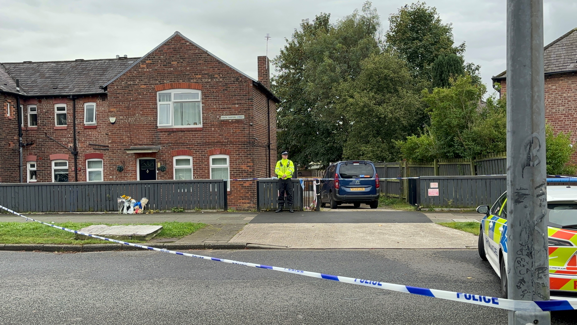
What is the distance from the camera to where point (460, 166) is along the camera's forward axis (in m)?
17.7

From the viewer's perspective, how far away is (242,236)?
31.8 ft

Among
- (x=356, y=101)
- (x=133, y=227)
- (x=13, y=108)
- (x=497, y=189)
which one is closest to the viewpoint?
(x=133, y=227)

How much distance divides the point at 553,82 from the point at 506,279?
19081 mm

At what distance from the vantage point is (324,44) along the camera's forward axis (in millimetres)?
35438

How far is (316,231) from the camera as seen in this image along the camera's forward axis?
10391 millimetres

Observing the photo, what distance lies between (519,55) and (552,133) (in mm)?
15062

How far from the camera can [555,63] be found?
68.7 ft

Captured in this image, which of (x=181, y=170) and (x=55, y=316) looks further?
(x=181, y=170)

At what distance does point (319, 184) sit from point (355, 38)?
2140 centimetres

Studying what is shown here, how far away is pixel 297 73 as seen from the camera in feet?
136

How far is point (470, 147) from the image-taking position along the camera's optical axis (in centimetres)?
1692

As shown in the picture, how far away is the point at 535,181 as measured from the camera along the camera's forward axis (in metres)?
2.77

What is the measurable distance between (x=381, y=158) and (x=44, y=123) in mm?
19189

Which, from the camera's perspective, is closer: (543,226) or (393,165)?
(543,226)

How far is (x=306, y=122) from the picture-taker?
1575 inches

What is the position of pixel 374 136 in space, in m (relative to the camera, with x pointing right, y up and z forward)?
(5.61, 1.68, 29.77)

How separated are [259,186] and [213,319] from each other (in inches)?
378

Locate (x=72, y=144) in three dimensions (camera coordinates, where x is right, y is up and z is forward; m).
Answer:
(-10.16, 0.86, 21.45)

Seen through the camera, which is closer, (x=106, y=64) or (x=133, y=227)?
(x=133, y=227)

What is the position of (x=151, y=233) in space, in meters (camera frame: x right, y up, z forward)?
(-2.88, -1.48, 9.60)

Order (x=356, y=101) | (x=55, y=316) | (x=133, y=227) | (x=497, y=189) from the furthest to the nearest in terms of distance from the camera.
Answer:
1. (x=356, y=101)
2. (x=497, y=189)
3. (x=133, y=227)
4. (x=55, y=316)

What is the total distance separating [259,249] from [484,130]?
1089 centimetres
